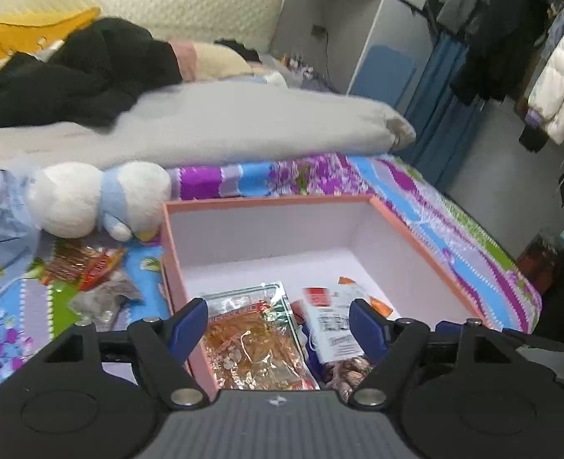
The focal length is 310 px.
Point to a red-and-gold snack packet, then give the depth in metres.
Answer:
[80,264], 0.365 metres

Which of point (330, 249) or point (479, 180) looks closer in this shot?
point (330, 249)

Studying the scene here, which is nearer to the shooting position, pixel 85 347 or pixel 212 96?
pixel 85 347

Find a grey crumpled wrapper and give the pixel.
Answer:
(108,299)

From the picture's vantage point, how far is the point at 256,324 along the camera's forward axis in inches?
13.03

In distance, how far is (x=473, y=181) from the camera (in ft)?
6.855

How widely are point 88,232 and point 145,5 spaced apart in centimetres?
157.2

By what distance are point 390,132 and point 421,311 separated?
79.9cm

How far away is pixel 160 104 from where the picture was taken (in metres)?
0.717

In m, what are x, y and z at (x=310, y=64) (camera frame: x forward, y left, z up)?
(1.992, -0.200, 1.175)

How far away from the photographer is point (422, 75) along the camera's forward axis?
2072 millimetres

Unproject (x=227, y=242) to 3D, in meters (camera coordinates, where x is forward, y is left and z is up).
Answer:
(0.427, 0.075, -0.017)

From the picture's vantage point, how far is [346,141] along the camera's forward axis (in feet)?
2.782

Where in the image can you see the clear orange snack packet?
(255,336)

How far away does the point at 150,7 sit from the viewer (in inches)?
50.00

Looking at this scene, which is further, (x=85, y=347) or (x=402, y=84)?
(x=402, y=84)

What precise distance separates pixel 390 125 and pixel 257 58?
68.9 cm

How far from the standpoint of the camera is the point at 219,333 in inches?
12.45

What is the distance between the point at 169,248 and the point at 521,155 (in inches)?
92.91

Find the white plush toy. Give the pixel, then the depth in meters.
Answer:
(93,200), 0.365 meters

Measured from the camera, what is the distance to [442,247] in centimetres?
66.4
